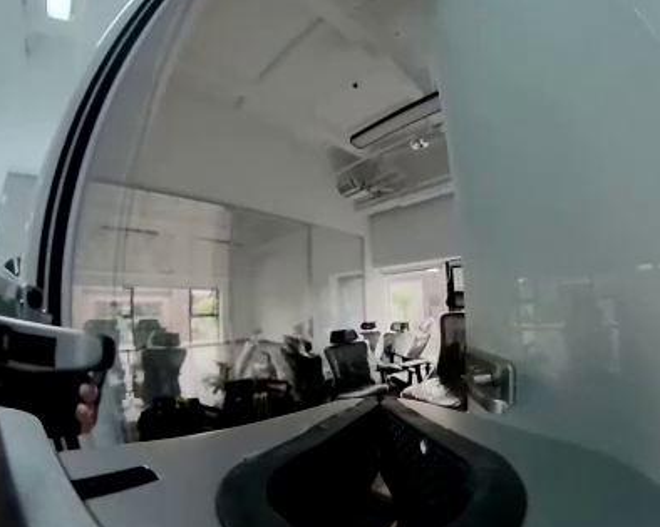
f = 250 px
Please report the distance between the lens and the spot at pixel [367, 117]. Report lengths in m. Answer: 3.01 m.
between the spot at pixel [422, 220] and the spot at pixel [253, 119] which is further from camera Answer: The spot at pixel [422, 220].
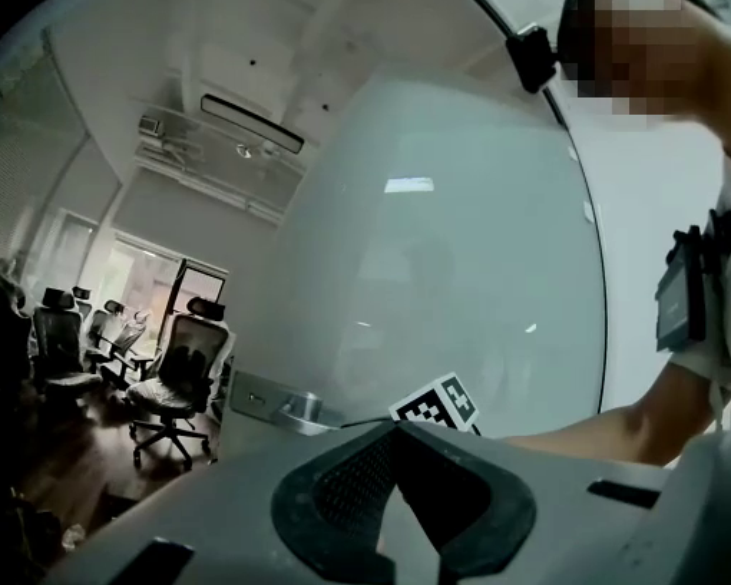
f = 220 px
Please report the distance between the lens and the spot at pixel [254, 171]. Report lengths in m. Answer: 2.86 m.
